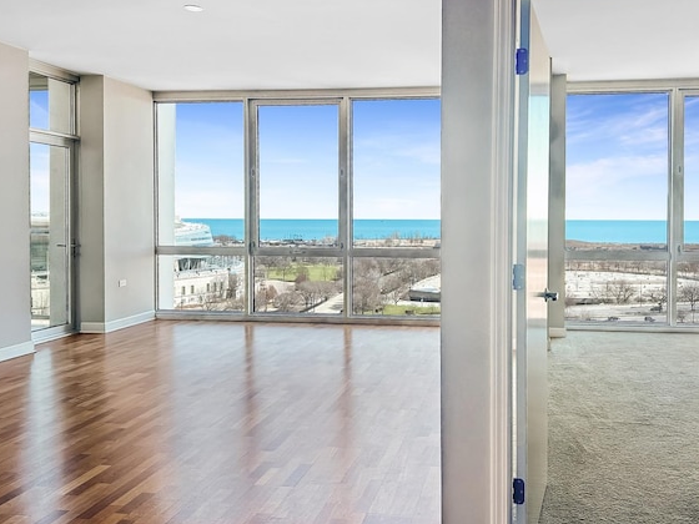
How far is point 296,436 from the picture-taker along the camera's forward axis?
4.41 meters

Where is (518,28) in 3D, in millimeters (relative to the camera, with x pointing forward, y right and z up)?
(2684, 562, 777)

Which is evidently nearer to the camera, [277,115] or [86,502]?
[86,502]

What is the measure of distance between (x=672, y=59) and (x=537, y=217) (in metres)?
5.38

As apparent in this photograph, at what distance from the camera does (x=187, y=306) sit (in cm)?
977

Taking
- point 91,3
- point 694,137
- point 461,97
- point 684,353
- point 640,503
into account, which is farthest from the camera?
point 694,137

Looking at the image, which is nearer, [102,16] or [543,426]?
[543,426]

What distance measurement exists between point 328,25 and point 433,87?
119 inches

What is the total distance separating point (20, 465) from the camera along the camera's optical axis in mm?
3876

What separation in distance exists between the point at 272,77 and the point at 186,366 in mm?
3531

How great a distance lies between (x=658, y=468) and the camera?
383 centimetres

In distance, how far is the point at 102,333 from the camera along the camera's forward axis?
27.8 feet

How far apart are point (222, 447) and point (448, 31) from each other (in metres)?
2.52

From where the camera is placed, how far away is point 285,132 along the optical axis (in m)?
9.56

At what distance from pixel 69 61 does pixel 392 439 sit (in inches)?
211

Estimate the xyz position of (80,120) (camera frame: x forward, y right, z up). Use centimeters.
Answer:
(855, -283, 149)

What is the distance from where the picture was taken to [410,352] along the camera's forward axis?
7231mm

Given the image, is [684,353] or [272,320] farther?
[272,320]

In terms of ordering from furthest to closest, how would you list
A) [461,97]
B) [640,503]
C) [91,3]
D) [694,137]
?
[694,137]
[91,3]
[640,503]
[461,97]

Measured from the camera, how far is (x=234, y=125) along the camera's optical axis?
969 centimetres

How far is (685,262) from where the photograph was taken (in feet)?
28.8

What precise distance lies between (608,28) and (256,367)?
153 inches

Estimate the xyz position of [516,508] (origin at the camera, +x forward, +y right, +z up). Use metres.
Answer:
(2.73, 0.56, -0.83)
